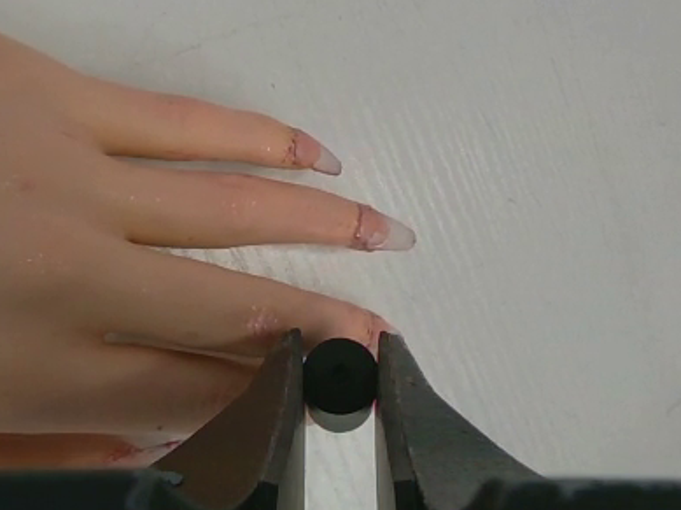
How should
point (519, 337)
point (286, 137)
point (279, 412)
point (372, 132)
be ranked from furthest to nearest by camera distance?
point (519, 337)
point (372, 132)
point (286, 137)
point (279, 412)

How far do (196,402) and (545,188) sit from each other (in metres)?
0.136

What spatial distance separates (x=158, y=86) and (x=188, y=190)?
37 mm

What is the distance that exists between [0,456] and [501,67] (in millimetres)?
172

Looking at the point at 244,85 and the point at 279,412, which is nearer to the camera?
the point at 279,412

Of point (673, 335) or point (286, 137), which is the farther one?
point (673, 335)

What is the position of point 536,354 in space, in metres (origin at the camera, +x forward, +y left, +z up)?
(0.219, -0.063, -0.032)

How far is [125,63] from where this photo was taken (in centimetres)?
15.8

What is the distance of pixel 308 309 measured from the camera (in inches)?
6.16

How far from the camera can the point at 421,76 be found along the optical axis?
0.652 feet

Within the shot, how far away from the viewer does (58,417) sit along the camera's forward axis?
126 millimetres

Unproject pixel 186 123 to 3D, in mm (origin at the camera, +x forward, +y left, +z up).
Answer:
(140, 31, 26)

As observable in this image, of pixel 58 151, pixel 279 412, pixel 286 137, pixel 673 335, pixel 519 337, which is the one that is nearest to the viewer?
pixel 279 412

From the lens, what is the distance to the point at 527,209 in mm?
218

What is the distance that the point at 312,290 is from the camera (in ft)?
0.590

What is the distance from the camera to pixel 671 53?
0.256 metres

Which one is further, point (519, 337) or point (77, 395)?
point (519, 337)

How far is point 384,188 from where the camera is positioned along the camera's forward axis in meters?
0.192

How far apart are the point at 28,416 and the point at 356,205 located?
0.282 ft

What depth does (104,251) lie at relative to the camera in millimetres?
124

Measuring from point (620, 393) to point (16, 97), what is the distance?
0.210m

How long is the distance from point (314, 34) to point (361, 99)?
21mm

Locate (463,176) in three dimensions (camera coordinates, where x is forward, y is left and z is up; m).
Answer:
(0.206, -0.037, 0.024)
